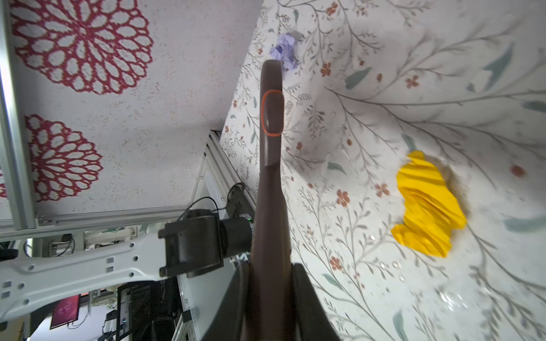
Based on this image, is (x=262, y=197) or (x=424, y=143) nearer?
(x=262, y=197)

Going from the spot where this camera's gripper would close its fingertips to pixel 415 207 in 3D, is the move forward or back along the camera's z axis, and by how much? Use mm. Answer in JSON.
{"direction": "forward", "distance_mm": 75}

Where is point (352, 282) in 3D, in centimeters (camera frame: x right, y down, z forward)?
(9.4, 12.7, 22.2)

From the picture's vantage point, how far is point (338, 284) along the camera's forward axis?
235mm

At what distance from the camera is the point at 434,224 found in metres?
0.15

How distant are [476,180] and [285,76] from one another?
272 millimetres

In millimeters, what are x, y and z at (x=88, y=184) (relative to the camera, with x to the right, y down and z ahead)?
(-459, 44, 476)

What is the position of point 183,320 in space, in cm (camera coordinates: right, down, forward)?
(-27.9, 46.1, 60.6)

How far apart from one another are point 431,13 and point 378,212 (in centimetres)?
18.5

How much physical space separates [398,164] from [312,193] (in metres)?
0.11

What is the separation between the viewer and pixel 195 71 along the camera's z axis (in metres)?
0.46

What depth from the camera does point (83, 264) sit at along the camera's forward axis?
23.3 centimetres

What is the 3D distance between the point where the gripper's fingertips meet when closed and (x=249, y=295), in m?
0.02

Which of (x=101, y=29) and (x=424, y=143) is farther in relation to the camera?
(x=101, y=29)

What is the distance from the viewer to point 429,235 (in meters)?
0.17

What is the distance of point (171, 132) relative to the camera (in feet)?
1.68

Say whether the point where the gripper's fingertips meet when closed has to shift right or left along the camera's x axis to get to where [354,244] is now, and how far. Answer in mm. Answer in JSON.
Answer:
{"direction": "right", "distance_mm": 98}

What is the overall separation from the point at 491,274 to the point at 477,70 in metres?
0.15

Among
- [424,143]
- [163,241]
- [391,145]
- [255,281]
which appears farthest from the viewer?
[163,241]

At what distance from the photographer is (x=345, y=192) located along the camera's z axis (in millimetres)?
234

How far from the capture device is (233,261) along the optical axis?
0.43m

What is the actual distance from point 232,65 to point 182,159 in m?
0.29

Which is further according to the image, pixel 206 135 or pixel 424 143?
pixel 206 135

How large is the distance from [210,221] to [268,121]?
0.20 m

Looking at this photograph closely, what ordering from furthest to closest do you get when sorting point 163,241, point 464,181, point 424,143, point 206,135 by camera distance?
point 206,135 > point 163,241 > point 424,143 > point 464,181

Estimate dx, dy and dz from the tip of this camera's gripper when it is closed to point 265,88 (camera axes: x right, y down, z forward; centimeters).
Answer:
(-0.4, -10.5, 5.0)

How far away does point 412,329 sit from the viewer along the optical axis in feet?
0.58
